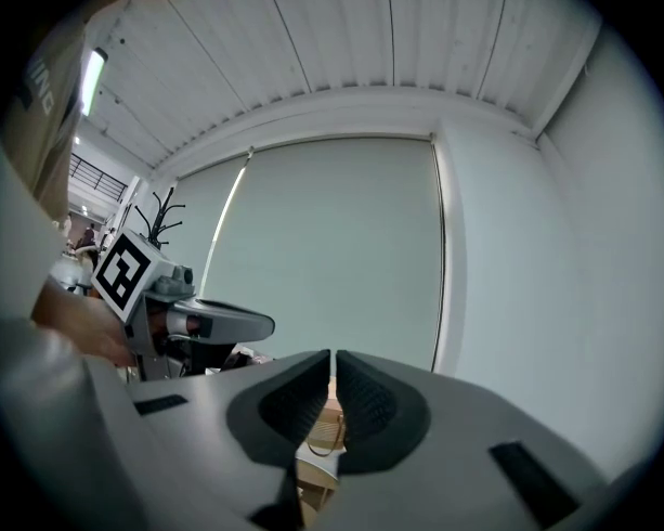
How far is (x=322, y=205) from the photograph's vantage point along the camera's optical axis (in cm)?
104.6

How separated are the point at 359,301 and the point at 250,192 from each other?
1249 mm

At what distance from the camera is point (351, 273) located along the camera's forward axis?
2.911ft

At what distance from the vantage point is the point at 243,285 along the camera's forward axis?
3.384 feet

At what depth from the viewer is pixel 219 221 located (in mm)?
1267

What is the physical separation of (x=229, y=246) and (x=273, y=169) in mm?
755

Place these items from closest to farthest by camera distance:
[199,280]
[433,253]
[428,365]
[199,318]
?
[199,318] < [428,365] < [433,253] < [199,280]

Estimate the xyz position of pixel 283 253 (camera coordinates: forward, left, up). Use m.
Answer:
(1.018, 0.311, 0.080)

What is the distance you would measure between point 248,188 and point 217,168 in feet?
2.792

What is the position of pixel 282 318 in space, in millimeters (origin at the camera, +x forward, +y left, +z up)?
(909, 293, -307)

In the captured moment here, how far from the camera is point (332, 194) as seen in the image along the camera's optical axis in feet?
3.454

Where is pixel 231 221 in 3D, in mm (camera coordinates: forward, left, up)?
(1226, 843, 369)

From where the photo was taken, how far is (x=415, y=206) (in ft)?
2.988

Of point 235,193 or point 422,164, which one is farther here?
point 235,193

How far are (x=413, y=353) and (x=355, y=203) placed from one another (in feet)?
3.043

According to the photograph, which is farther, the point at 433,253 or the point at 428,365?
the point at 433,253

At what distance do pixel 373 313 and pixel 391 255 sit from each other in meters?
0.333

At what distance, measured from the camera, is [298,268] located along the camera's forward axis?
965 mm

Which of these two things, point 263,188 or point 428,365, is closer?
point 428,365

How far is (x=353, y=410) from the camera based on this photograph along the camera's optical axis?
7.7 cm

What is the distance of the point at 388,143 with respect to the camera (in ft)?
3.539

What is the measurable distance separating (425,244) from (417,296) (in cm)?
29.8

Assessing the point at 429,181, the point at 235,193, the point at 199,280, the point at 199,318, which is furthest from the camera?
the point at 235,193
